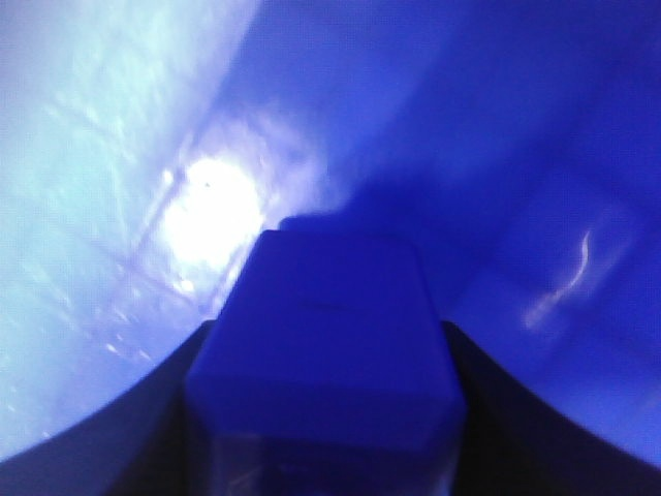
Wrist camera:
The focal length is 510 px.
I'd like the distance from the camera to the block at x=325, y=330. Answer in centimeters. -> approx. 9.3 cm
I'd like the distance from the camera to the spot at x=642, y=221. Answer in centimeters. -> approx. 14.7 cm
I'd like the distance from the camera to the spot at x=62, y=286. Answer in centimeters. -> approx. 17.4 cm
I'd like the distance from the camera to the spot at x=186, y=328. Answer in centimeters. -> approx. 17.0 cm
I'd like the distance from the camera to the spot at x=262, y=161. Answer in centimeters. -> approx. 15.9 cm
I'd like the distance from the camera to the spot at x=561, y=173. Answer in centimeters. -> approx. 15.1 cm
